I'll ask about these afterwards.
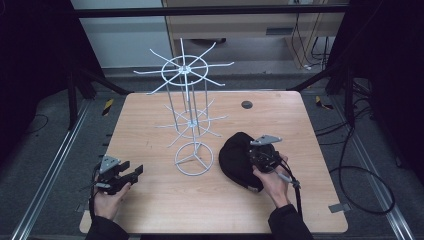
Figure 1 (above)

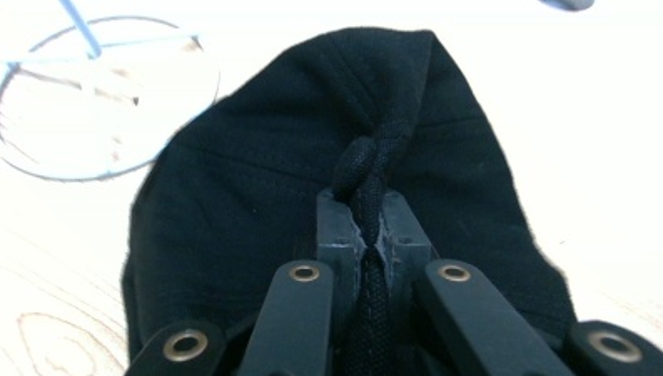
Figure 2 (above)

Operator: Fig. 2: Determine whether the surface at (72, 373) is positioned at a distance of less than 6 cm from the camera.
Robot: Nope.
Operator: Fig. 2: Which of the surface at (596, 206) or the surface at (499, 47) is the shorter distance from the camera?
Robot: The surface at (596, 206).
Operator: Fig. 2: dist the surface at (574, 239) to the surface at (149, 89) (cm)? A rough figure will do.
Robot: 26 cm.
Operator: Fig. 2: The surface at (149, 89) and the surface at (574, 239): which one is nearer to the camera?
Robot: The surface at (574, 239).
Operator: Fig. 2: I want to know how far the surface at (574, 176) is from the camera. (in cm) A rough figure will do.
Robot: 21 cm.
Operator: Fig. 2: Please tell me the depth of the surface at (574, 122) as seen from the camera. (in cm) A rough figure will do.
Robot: 23 cm.
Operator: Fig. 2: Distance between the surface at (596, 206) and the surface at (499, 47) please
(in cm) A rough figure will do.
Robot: 13 cm.
